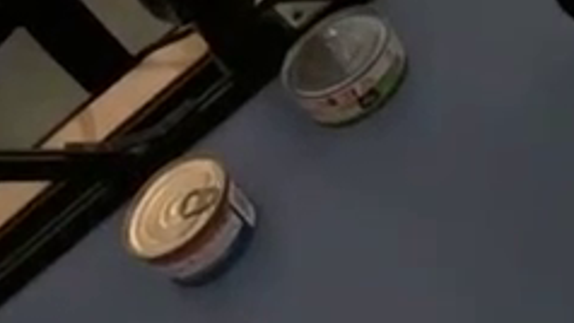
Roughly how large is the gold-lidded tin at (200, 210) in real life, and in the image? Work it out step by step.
Real span ≈ 7.8 cm
Edges: (147, 264), (231, 181)
Span in the image = √((231 - 147)² + (264 - 181)²) = 118 px
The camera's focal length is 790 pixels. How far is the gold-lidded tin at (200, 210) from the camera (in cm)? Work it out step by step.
Depth = focal length · real span / span in the image = 790 · 7.8 / 118 = 52.2 cm
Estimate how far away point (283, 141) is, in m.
0.584
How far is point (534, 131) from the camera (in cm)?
45.3
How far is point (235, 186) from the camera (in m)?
0.526
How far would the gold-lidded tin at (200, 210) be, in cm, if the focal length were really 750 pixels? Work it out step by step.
Depth = focal length · real span / span in the image = 750 · 7.8 / 118 = 49.6 cm
